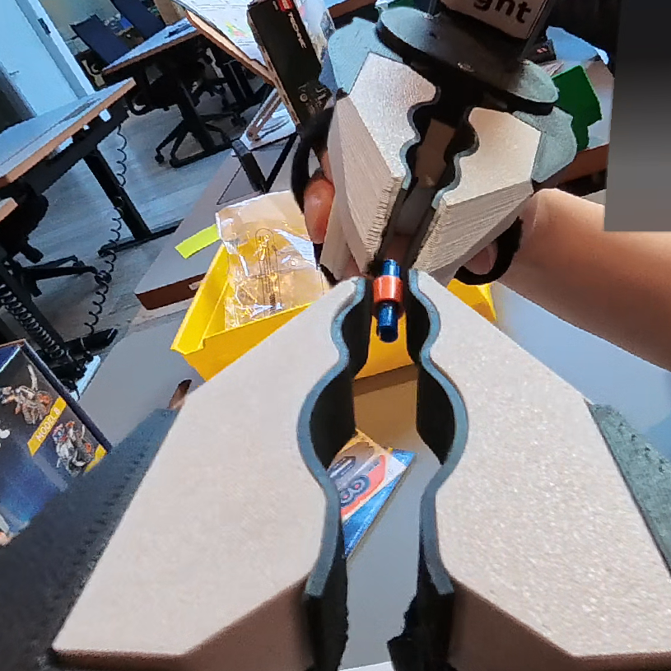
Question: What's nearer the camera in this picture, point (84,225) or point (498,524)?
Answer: point (498,524)

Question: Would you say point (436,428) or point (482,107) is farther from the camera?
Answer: point (482,107)

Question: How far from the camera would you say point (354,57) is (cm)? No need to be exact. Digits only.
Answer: 22

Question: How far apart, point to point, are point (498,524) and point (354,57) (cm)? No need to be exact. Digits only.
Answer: 18

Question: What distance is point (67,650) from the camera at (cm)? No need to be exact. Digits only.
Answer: 7

